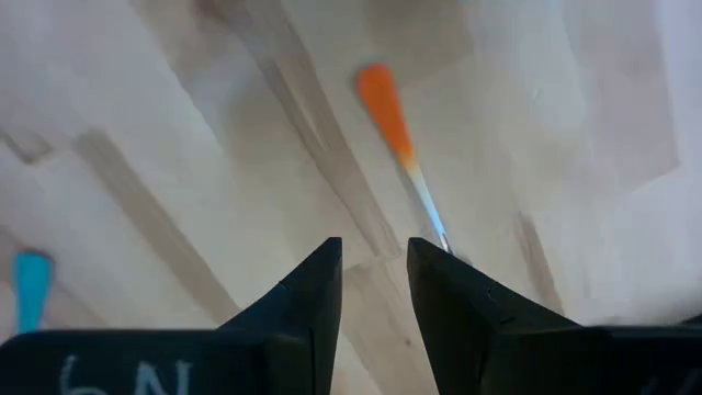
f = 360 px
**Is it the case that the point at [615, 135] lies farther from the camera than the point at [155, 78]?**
Yes

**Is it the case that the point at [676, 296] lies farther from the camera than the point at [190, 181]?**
Yes

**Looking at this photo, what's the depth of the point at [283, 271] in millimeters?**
205 millimeters from the camera.

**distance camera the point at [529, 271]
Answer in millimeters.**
Depth: 218 millimeters.

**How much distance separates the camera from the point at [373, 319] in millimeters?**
Maybe 221 millimeters.

